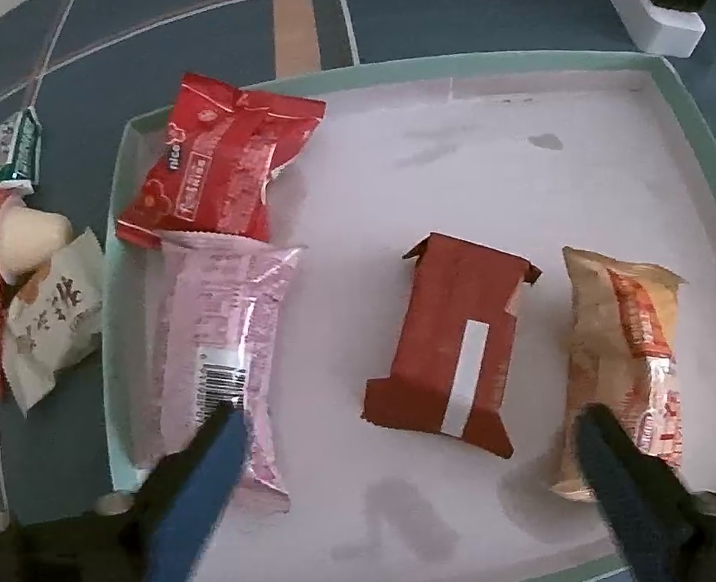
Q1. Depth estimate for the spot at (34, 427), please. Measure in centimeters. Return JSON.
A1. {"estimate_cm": 19.6}

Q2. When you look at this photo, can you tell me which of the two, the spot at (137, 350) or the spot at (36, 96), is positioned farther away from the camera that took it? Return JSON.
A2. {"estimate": "spot at (36, 96)"}

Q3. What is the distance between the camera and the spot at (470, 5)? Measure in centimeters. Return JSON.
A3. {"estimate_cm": 25.5}

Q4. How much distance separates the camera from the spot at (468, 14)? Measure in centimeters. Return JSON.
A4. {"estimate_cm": 25.2}

